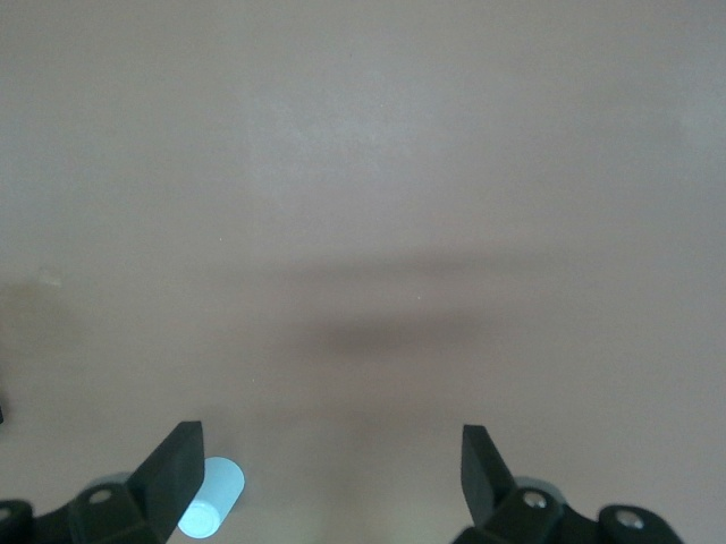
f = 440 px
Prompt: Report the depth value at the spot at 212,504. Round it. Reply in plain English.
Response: Maybe 55 centimeters.

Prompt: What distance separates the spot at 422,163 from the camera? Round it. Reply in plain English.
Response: Roughly 55 centimeters from the viewpoint.

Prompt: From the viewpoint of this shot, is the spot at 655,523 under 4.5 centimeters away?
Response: no

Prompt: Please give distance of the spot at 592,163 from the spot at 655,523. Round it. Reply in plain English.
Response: Best guess: 54 centimeters.

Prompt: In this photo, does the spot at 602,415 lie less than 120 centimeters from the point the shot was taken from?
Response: yes

